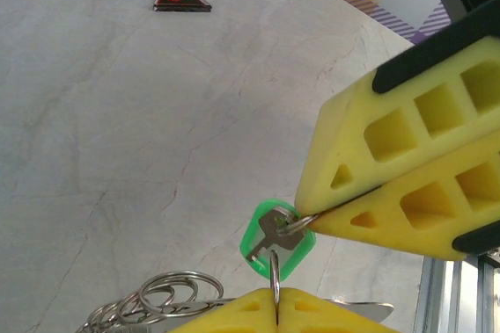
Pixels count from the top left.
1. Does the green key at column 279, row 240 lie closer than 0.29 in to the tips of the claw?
no
